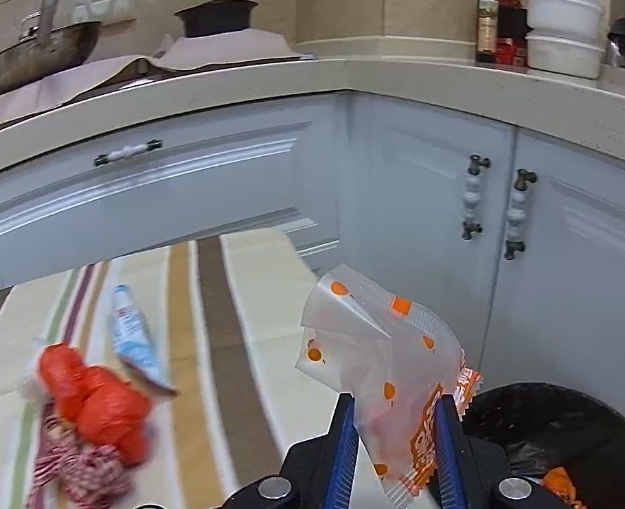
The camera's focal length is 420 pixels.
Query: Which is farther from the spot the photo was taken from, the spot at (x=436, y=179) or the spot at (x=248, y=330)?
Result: The spot at (x=436, y=179) is further away.
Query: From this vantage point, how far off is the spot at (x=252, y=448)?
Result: The depth is 8.8 inches.
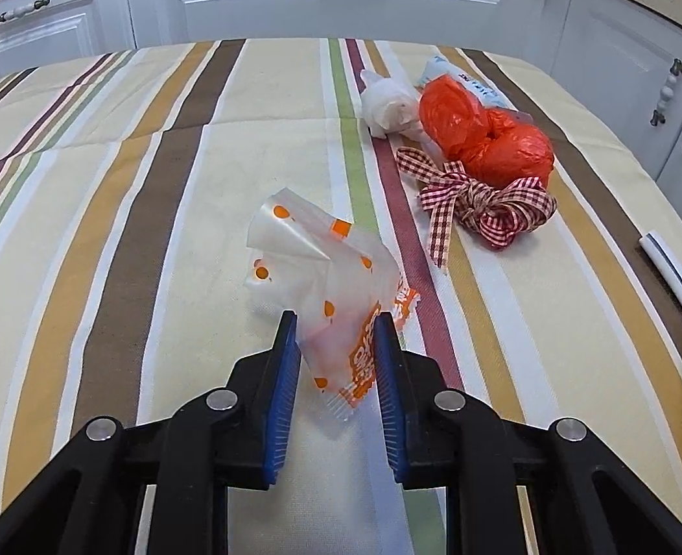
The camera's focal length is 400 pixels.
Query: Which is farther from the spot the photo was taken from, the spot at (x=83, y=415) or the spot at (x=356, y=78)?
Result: The spot at (x=356, y=78) is further away.
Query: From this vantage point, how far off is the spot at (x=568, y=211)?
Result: The depth is 8.7 inches.
